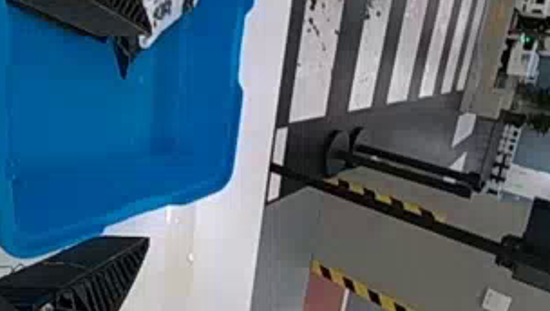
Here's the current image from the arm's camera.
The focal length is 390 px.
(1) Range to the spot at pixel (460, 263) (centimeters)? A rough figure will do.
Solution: ~224 cm
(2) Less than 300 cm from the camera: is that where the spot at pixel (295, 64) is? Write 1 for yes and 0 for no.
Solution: 1
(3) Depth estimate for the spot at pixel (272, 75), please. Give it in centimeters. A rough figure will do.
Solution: ~59 cm
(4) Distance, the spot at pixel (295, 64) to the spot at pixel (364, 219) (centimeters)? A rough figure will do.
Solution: ~116 cm
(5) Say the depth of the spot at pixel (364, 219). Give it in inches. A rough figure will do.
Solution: ~101 in
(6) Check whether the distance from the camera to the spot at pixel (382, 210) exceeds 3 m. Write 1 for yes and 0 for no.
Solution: 0
